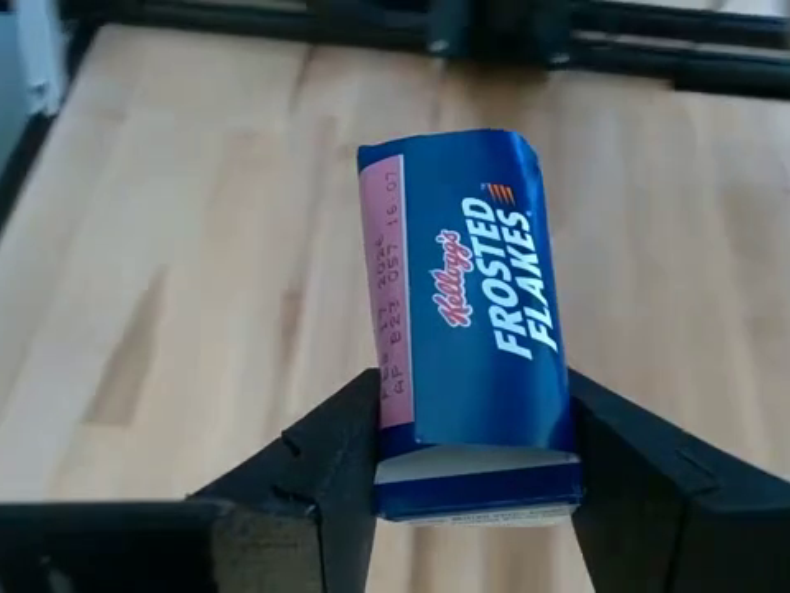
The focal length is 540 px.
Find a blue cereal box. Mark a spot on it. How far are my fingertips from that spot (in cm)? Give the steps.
Where the fingertips would meet: pixel (474, 388), depth ≈ 10.9 cm
Blue cereal box: pixel (479, 463), depth ≈ 8.4 cm
Forward = object depth − fingertip depth = 8.4 − 10.9 = -2.5 cm
Right of the fingertips ≈ -0.2 cm
Down from the fingertips ≈ 0.8 cm
Straight-line distance = √(forward² + right² + down²) = √((-2.5)² + (-0.2)² + 0.8²) = 2.6 cm
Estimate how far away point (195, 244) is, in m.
0.394
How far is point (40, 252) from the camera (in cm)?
38.4
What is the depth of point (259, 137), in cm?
43.9
